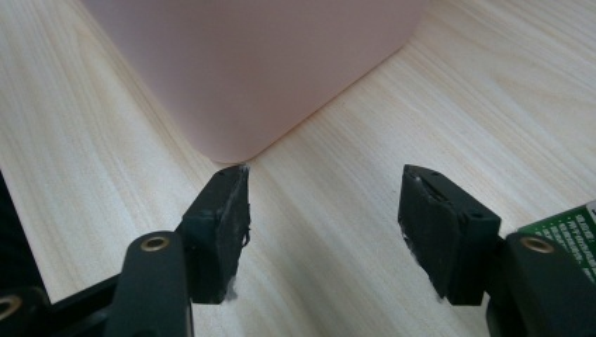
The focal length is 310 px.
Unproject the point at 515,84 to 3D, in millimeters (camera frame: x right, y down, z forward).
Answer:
(120, -46, 167)

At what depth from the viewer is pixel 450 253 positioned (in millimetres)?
72

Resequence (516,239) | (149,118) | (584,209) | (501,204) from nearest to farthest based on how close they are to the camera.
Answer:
(516,239) < (584,209) < (501,204) < (149,118)

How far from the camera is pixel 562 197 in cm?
14.0

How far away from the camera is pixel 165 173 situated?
0.498ft

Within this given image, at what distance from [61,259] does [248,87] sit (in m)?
0.115

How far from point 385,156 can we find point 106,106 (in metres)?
0.155

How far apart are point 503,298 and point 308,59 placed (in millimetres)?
102

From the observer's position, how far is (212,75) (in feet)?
0.323

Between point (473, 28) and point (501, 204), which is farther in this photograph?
point (473, 28)

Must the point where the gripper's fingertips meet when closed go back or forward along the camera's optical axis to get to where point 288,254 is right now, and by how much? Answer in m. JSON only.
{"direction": "forward", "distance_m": 0.021}

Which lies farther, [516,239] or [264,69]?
[264,69]

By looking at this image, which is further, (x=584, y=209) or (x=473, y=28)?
(x=473, y=28)

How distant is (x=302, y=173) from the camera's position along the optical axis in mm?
149

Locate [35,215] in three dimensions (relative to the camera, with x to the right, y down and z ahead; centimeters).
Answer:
(-12.5, 2.3, 14.5)

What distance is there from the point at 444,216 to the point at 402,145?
85 mm

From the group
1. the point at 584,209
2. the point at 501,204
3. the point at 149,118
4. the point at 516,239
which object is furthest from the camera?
the point at 149,118

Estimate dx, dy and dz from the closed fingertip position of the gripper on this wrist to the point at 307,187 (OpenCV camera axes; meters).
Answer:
(-0.004, 0.003, 0.034)

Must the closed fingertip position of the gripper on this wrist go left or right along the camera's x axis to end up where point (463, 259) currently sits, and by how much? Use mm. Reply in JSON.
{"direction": "right", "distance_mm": 29}

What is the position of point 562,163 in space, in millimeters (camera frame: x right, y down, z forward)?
(129, -2, 147)

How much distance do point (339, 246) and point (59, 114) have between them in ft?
0.549

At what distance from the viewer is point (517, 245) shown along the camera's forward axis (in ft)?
0.211

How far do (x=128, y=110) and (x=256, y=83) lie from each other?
3.77 inches

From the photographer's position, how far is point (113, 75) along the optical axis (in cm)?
17.9

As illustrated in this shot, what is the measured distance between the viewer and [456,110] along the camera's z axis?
161 mm

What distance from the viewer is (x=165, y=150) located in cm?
15.7

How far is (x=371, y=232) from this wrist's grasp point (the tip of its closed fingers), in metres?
0.041
